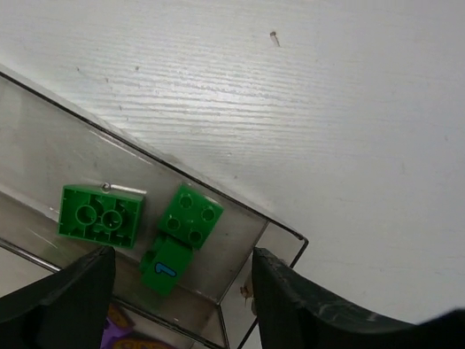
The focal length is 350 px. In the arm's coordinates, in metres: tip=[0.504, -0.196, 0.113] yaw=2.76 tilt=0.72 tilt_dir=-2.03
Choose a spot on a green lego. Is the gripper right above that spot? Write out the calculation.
Green lego: pixel (164, 263)
Where the gripper would land: (179, 225)
Error right in the picture ≈ -0.009 m
Error up in the picture ≈ -0.022 m
Picture right, in the arm's axes = (cos(yaw), sin(yaw)) = (cos(2.76), sin(2.76)) = (-0.928, 0.372)
Picture up, in the arm's axes = (-sin(yaw), cos(yaw)) = (-0.372, -0.928)
Move = error right · picture right + error up · picture up = -0.009 · (-0.928, 0.372) + (-0.022) · (-0.372, -0.928) = (0.017, 0.017) m
Goal = tip + move = (0.504, -0.196) + (0.017, 0.017) = (0.521, -0.179) m
Length of the move = √(0.017² + 0.017²) = 0.024 m
Lined up (within 0.02 m)? 0.024 ≥ 0.02, so no
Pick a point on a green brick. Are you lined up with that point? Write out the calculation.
Green brick: pixel (99, 216)
Where the gripper would land: (179, 225)
Error right in the picture ≈ -0.049 m
Error up in the picture ≈ 0.005 m
Picture right, in the arm's axes = (cos(yaw), sin(yaw)) = (cos(2.76), sin(2.76)) = (-0.928, 0.372)
Picture up, in the arm's axes = (-sin(yaw), cos(yaw)) = (-0.372, -0.928)
Move = error right · picture right + error up · picture up = -0.049 · (-0.928, 0.372) + 0.005 · (-0.372, -0.928) = (0.044, -0.023) m
Goal = tip + move = (0.504, -0.196) + (0.044, -0.023) = (0.548, -0.219) m
Length of the move = √(0.044² + (-0.023)²) = 0.050 m
Lined up (within 0.02 m)? 0.050 ≥ 0.02, so no
